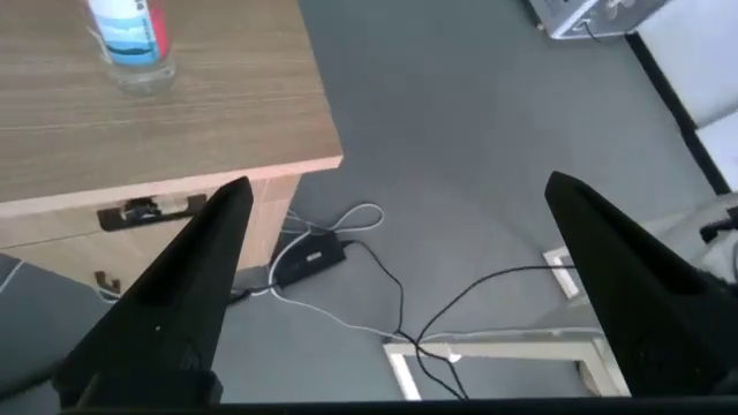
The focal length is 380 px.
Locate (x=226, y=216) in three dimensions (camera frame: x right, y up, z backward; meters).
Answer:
(-0.039, -0.002, -0.103)

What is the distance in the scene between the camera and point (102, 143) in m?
0.33

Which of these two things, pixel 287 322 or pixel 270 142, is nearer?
pixel 270 142

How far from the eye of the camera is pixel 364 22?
142.4 centimetres

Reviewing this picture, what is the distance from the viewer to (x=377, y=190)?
1254 mm

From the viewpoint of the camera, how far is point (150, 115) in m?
0.35

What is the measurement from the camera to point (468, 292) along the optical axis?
1.28 meters

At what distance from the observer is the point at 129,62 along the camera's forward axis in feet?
1.02

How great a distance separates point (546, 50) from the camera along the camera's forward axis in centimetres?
173.0

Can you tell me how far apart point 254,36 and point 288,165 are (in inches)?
5.94

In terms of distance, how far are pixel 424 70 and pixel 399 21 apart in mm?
228

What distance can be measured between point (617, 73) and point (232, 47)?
6.812 feet

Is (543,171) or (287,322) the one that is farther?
(543,171)

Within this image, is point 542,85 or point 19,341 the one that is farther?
point 542,85

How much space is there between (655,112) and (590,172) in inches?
25.38

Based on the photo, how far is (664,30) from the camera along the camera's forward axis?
185.7cm

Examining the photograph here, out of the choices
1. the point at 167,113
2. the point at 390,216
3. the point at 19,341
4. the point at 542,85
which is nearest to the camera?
the point at 167,113

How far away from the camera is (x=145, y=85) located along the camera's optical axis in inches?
13.59

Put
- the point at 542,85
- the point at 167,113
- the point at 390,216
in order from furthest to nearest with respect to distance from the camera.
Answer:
the point at 542,85, the point at 390,216, the point at 167,113

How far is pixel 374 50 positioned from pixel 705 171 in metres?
1.80

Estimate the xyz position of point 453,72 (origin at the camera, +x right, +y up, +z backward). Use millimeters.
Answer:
(341, 544, -1505)

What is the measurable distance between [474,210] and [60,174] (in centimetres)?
123.1

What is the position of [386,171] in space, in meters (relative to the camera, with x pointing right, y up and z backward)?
(0.063, 0.125, -1.286)
